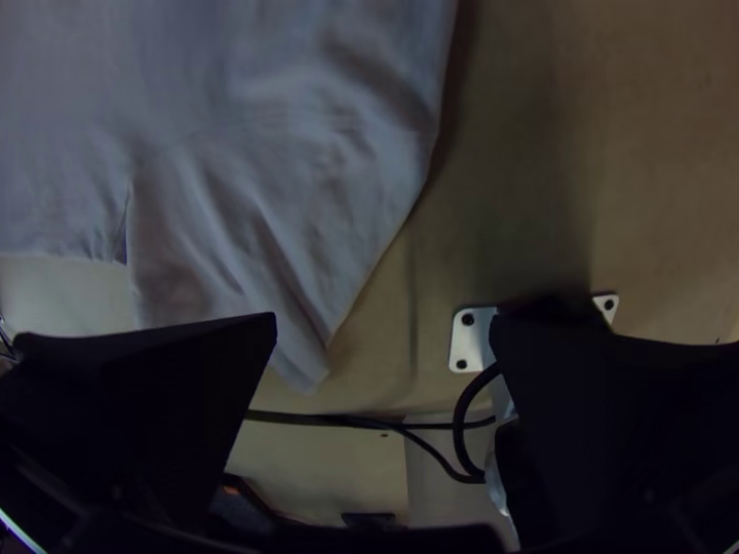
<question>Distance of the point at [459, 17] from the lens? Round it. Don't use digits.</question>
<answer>twelve centimetres</answer>
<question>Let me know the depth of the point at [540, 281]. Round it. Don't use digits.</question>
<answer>nineteen centimetres</answer>
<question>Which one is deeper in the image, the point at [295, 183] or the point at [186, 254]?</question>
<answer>the point at [186, 254]</answer>
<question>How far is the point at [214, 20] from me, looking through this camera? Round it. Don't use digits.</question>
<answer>twelve centimetres</answer>
